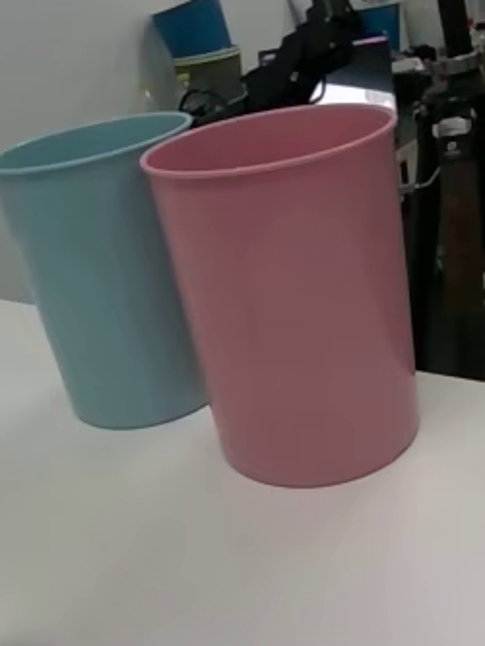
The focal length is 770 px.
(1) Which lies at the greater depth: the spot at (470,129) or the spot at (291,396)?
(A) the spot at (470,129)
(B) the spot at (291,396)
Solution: A
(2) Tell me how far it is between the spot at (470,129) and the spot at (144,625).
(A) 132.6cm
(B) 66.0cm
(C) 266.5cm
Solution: B
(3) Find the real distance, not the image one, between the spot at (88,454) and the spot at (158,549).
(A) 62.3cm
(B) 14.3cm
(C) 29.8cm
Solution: B
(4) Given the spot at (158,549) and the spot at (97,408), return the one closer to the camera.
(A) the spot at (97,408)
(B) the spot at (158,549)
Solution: B
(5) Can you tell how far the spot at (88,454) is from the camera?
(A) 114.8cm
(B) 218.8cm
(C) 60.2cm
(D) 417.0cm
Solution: C
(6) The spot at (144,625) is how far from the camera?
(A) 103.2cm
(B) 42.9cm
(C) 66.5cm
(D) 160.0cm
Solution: B
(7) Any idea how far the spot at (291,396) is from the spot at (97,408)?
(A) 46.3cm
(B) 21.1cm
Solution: B
